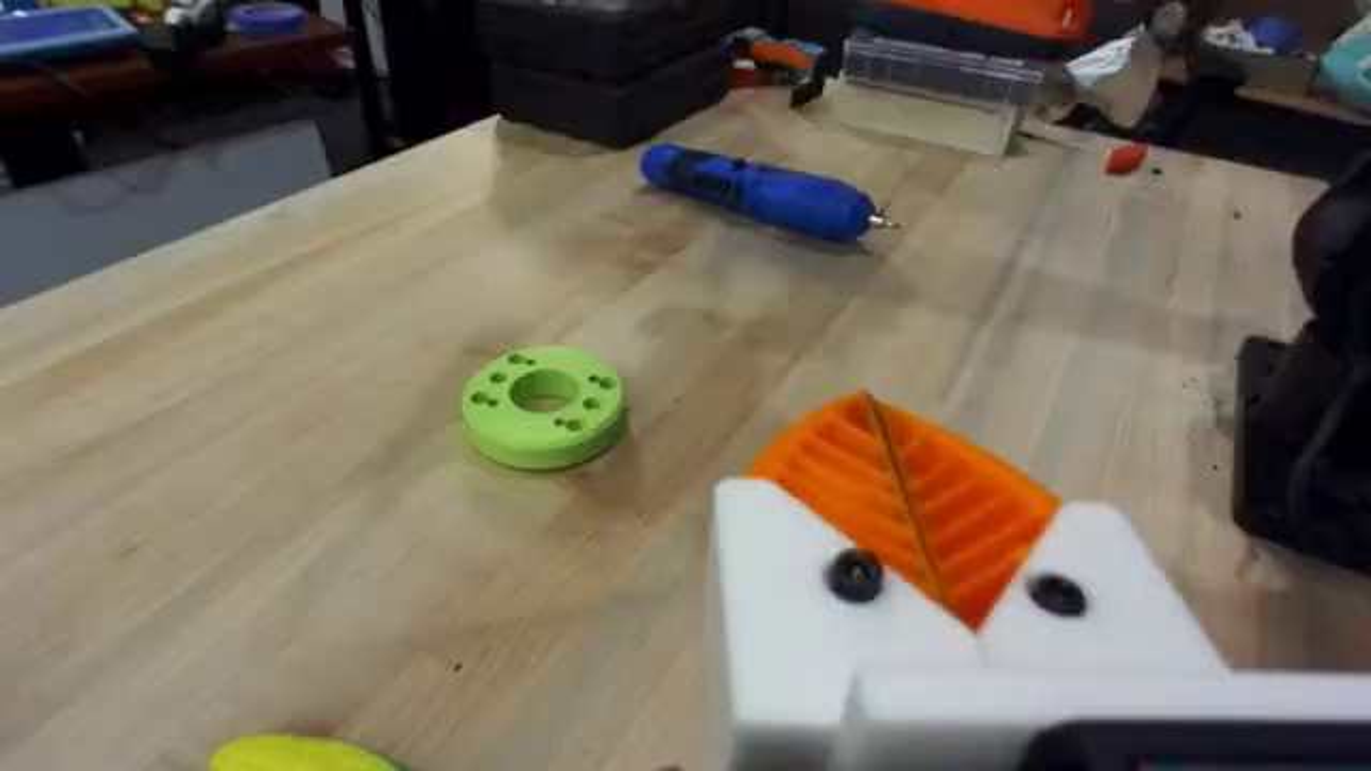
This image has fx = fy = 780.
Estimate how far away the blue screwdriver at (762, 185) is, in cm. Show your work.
True span ≈ 4.4 cm
Edges: (754, 219), (767, 165)
Span in pixels = √((767 − 754)² + (219 − 165)²) = 56 px
Depth = focal length × true span ÷ span in pixels = 780 × 4.4 ÷ 56 = 61.3 cm
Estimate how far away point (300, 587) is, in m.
0.346
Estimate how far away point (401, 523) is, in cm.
37.8
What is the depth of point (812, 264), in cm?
60.3
